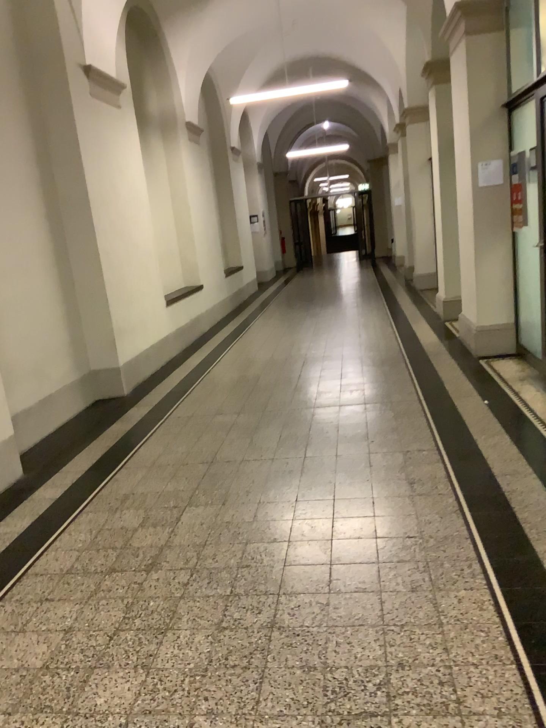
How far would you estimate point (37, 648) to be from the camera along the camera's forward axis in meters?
2.25

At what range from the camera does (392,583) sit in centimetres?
238

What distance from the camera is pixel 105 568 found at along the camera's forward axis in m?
2.73

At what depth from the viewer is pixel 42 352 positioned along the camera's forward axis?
4.92m

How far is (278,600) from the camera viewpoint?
237cm

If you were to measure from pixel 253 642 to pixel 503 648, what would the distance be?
839mm

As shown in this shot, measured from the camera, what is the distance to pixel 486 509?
286 cm

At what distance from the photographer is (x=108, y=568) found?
273cm

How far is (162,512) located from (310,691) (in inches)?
60.3

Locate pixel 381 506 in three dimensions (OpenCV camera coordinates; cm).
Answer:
(55, 75, 303)

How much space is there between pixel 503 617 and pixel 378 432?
1.99 metres

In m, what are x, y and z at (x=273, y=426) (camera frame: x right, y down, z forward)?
(0.01, 0.51, 4.38)

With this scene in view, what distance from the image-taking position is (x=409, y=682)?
74.1 inches

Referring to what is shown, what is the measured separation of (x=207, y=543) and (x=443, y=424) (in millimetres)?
1949

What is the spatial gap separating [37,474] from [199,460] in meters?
1.07

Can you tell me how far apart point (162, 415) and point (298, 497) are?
2.01 metres

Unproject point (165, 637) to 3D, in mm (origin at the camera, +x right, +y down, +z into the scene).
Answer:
(-393, 1033, 2225)

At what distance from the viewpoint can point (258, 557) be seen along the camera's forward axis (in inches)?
106
